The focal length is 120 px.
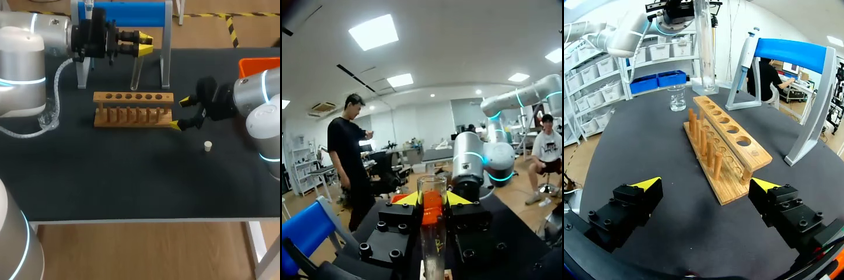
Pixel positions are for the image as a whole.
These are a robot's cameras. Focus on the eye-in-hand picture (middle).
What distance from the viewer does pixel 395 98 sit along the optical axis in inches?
158.98

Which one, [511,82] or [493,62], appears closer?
[493,62]

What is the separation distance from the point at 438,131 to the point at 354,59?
417.8 cm

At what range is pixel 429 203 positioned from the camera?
3.72 inches

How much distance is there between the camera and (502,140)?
441 millimetres

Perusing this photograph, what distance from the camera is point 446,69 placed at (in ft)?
8.71

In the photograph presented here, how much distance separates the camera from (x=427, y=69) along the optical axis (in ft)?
8.50

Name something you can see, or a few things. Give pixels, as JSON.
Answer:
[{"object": "tube", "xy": [432, 239]}]

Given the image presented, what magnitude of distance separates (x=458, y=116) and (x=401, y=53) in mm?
3888

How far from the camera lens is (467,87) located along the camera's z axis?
12.100 feet

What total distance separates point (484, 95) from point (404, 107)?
3.52 metres

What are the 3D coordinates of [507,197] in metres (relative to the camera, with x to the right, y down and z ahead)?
(1.329, 0.891, 1.437)

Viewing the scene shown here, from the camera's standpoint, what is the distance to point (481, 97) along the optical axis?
16.339ft

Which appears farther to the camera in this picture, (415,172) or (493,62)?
(415,172)

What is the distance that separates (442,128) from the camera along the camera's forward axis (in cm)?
514.1

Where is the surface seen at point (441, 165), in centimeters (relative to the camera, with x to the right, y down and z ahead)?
(59.0, 79.5, 379.8)

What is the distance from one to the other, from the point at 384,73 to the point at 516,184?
3.56 meters

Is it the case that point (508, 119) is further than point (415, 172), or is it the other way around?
point (508, 119)
